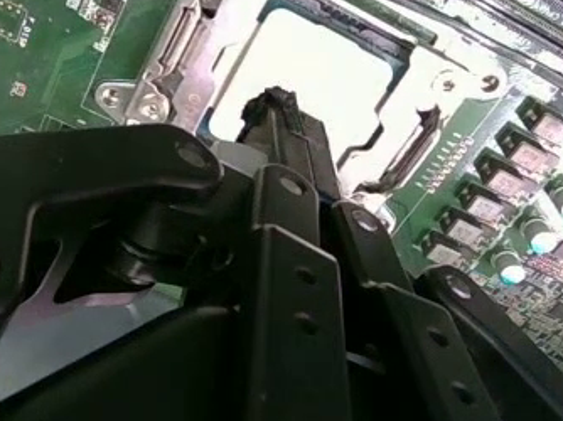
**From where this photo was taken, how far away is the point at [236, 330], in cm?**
8.6 centimeters

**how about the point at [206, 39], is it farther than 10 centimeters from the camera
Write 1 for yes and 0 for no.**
1

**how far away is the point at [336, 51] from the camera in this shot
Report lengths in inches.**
7.1 inches

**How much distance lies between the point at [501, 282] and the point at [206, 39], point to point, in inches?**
5.2 inches

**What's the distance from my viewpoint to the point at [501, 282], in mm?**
236 millimeters

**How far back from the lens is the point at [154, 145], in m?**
0.111 meters

